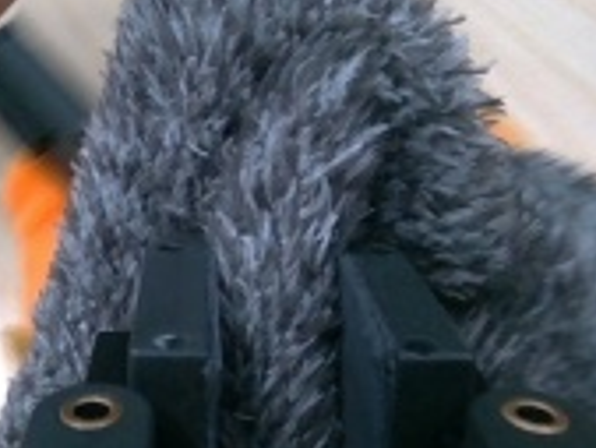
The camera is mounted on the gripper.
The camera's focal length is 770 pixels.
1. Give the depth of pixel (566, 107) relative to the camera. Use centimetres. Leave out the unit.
29.1
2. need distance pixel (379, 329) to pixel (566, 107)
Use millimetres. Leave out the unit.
237
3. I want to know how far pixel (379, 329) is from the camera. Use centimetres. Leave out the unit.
7.6
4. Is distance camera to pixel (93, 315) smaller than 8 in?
yep
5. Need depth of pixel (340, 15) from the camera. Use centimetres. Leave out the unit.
9.1
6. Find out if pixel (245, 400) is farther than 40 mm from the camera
yep
